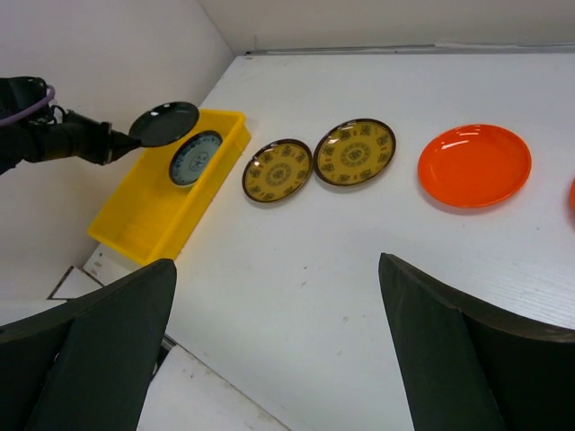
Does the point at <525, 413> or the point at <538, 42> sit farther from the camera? The point at <538, 42>
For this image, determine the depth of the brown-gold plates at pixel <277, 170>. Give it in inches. Around 27.6 inches
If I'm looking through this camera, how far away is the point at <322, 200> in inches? Around 24.4 inches
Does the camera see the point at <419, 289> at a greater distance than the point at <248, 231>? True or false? False
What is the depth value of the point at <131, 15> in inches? Around 31.8 inches
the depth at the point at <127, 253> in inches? Around 27.3 inches
